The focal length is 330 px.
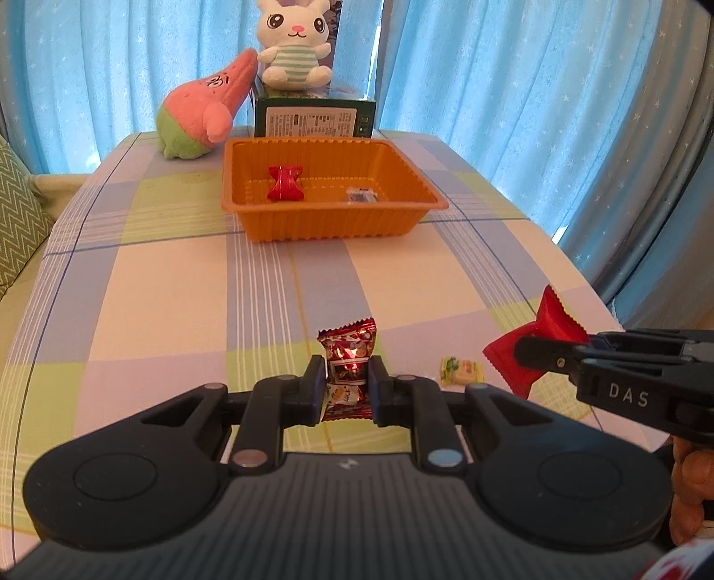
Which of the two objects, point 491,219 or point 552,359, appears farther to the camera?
point 491,219

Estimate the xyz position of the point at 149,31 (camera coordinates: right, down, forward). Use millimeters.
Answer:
(-521, -655, 563)

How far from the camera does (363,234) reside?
420mm

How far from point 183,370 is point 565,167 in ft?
3.651

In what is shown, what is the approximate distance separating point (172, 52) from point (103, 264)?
25.92 inches

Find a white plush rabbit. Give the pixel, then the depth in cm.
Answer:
(294, 45), 42.9 cm

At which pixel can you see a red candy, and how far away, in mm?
[285, 183], 445 mm

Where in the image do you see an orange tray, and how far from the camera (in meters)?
[330,219], 0.380 meters

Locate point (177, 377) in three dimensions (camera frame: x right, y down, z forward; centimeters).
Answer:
(-15.0, 8.3, 25.7)

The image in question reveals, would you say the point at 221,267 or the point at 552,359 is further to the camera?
the point at 221,267

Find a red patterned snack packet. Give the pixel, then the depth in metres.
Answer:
[348, 352], 0.149 metres

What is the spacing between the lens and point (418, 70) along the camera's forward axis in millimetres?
749

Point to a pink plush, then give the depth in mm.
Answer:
(201,116), 475 mm

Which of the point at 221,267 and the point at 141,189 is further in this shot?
the point at 141,189

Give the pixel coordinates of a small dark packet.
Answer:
(361, 195)

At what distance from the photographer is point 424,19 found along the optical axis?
0.646m

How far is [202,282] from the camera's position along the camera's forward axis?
338 millimetres

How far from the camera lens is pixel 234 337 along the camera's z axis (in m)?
0.298

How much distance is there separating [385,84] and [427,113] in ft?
0.543

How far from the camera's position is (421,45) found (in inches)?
27.57

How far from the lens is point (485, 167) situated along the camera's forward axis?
894 millimetres

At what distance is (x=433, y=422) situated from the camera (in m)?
0.074

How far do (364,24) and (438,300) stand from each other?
65.5 centimetres
